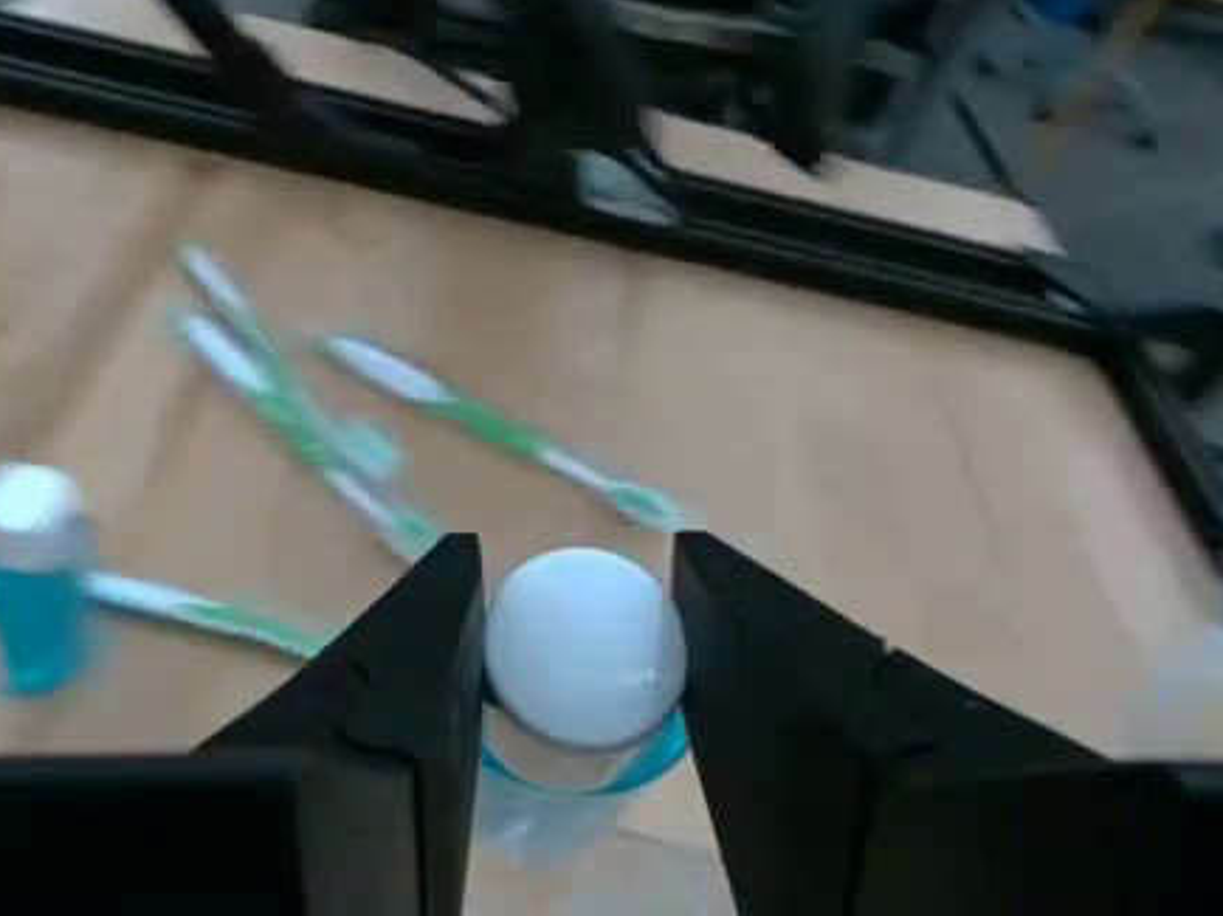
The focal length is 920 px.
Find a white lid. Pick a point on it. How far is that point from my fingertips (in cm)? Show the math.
Where the fingertips would meet: pixel (578, 568), depth ≈ 10.9 cm
White lid: pixel (584, 660), depth ≈ 9.4 cm
Ahead = object depth - fingertip depth = 9.4 - 10.9 = -1.5 cm
Right of the fingertips ≈ -0.1 cm
Down from the fingertips ≈ 0.7 cm
Distance = √(ahead² + right² + down²) = √((-1.5)² + (-0.1)² + 0.7²) = 1.7 cm
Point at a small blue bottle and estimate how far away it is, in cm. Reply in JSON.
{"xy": [26, 517], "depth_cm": 23.5}
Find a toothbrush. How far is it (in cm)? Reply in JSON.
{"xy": [359, 356], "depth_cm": 42.1}
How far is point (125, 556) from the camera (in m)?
0.33
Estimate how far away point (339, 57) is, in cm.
61.1
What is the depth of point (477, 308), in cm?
46.9
